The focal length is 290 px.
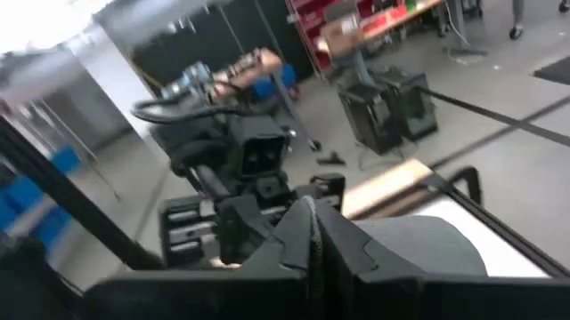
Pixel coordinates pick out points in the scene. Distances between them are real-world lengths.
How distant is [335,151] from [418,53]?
217.5 centimetres

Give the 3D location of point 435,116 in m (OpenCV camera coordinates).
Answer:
(1.207, -0.362, 2.323)

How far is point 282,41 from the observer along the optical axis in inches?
181.29

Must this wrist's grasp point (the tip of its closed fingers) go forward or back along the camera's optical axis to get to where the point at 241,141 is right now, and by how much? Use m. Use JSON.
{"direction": "forward", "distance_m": 0.141}

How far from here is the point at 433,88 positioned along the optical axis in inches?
116.22

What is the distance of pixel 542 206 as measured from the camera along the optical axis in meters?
1.458

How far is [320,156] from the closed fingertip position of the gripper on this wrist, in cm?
280.6

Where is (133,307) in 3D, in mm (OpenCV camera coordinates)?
(-19, 18, 36)

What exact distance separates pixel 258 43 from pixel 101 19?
240.0cm

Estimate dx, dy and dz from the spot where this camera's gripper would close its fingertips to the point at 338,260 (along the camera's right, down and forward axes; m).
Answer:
(0.002, 0.006, -0.038)

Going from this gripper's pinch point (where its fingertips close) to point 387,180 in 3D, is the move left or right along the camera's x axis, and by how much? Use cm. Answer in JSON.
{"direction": "right", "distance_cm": 29.3}

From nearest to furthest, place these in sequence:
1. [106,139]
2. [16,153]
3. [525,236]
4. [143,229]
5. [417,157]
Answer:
[16,153] → [525,236] → [417,157] → [143,229] → [106,139]

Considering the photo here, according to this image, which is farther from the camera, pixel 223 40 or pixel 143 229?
pixel 223 40

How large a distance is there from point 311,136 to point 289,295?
3.346 metres

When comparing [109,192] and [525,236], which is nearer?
[525,236]

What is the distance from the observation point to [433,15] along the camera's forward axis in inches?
170.15

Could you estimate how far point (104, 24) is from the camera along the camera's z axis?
4364 mm

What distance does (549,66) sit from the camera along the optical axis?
7.770 feet

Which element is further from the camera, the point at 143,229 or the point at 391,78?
the point at 143,229

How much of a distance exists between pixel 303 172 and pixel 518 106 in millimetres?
1793

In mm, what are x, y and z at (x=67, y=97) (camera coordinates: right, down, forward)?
(-3438, -1011, 4487)

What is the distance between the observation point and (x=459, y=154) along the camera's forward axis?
203.5cm

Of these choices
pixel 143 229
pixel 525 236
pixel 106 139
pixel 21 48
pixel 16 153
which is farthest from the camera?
pixel 106 139

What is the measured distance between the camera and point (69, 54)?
14.266ft

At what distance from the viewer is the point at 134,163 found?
17.172 feet

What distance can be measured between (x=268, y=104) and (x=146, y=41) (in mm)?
2349

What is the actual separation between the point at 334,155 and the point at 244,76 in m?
1.146
